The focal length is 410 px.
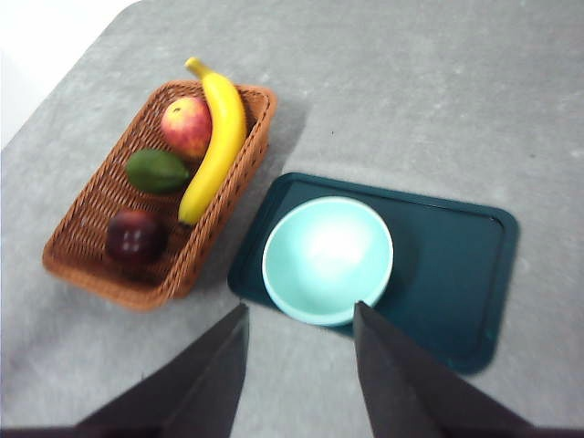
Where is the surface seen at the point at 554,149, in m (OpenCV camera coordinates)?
(0.261, -0.070, 0.423)

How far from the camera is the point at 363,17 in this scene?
61.6 cm

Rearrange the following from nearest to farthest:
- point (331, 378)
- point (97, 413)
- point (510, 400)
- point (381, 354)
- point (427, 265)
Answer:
point (97, 413), point (381, 354), point (510, 400), point (331, 378), point (427, 265)

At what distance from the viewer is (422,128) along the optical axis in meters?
0.483

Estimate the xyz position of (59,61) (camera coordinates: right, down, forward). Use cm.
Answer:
(-45.2, -29.6, 78.0)

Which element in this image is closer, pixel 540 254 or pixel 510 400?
pixel 510 400

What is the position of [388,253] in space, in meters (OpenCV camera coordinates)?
(0.077, 0.031, 0.357)

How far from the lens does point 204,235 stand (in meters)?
0.421

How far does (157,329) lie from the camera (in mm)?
445

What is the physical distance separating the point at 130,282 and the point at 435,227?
0.330 meters

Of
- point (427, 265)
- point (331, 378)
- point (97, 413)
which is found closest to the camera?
point (97, 413)

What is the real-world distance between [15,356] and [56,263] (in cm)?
13.1

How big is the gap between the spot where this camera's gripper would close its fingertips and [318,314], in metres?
0.238

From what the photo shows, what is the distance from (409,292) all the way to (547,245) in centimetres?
13.1

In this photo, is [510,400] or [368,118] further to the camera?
[368,118]

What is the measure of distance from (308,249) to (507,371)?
0.204m

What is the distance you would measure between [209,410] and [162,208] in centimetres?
46.5

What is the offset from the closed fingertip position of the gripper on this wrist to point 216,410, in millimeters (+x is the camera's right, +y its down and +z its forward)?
(-19, 13, -32)

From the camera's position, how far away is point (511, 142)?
44.0 centimetres

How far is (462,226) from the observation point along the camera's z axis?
0.405 metres

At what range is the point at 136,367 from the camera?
43.0 cm

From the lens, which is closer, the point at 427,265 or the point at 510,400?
the point at 510,400

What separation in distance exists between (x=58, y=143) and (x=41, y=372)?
37.7cm

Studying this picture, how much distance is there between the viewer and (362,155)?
486mm

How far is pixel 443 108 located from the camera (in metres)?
0.489

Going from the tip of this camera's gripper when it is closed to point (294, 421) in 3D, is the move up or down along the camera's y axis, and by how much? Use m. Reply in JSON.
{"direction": "down", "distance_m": 0.148}

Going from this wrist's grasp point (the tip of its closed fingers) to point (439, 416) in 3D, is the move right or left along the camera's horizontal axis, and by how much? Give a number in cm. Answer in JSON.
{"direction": "right", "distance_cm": 2.2}
